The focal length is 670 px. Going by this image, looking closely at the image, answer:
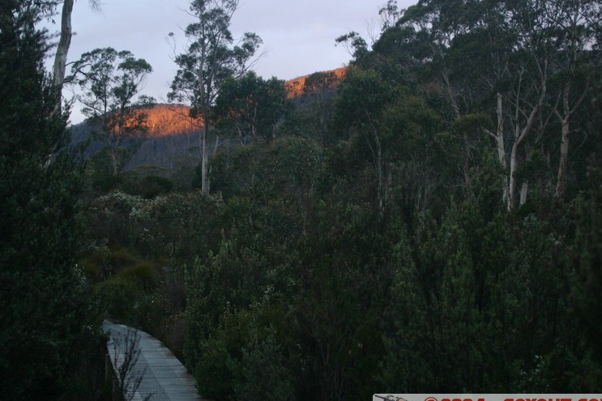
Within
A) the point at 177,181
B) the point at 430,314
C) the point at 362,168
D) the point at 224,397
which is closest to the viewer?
the point at 430,314

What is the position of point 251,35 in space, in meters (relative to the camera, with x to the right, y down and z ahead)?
(-2.88, -9.63, 39.09)

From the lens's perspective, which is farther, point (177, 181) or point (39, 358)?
point (177, 181)

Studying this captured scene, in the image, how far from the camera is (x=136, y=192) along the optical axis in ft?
103

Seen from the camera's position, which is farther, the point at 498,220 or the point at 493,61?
the point at 493,61

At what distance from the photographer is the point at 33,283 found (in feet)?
22.3

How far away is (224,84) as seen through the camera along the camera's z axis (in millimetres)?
37473

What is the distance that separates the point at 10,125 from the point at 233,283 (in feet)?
22.7

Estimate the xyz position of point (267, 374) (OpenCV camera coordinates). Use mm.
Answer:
(-411, 2154, 8276)

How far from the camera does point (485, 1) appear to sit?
29096 millimetres

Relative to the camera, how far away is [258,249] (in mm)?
15192

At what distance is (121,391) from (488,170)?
481cm

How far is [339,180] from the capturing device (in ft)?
78.2

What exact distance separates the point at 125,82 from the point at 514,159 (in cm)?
2835

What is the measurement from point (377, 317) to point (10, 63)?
4730mm

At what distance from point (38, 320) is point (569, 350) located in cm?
491

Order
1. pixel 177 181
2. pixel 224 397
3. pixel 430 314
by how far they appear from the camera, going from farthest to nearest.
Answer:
pixel 177 181
pixel 224 397
pixel 430 314

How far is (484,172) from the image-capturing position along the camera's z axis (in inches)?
251

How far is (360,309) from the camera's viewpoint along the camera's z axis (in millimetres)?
7909

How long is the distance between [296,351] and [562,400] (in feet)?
12.2

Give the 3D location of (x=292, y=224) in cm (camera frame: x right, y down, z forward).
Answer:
(-22, 66, 1811)

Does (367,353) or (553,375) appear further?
(367,353)

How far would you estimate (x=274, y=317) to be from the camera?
1056 centimetres
